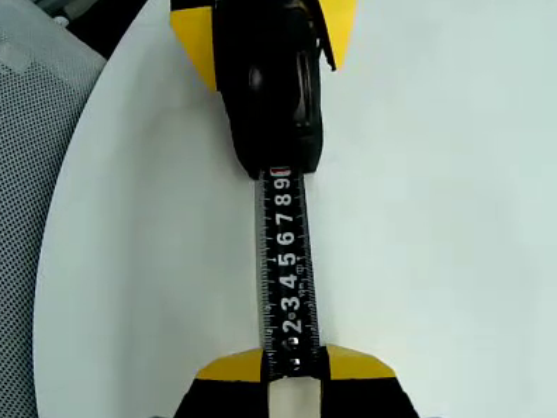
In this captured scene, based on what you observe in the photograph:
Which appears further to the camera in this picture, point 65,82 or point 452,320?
point 65,82

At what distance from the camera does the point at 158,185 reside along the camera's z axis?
0.570 ft

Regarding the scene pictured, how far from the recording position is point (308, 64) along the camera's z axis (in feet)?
0.368

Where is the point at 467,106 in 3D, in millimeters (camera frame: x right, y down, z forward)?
(132, -74, 170)

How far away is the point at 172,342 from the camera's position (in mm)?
134

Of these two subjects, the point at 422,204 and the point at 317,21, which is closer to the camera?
the point at 317,21

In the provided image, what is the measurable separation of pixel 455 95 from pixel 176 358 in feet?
0.794

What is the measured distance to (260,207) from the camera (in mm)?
145

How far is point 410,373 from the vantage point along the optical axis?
0.114m

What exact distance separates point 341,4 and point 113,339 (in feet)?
0.699

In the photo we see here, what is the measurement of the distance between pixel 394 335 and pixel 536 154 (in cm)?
16.3

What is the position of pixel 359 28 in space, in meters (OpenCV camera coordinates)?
(0.067, -0.156, 0.216)

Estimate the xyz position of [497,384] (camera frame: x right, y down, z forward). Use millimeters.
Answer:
(110, 91, 101)

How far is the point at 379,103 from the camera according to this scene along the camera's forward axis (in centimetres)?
17.8

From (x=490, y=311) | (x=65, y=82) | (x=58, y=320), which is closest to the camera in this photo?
(x=490, y=311)

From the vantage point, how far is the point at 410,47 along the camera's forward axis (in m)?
0.201

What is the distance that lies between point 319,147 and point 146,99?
15.4 centimetres

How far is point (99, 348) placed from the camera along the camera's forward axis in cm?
13.6

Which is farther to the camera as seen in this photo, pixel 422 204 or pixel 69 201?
pixel 69 201

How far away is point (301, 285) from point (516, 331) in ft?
0.397

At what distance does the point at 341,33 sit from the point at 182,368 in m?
0.186

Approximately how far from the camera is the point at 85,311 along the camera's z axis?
0.146m

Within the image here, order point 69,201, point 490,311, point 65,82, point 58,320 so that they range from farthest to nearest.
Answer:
point 65,82 → point 69,201 → point 58,320 → point 490,311
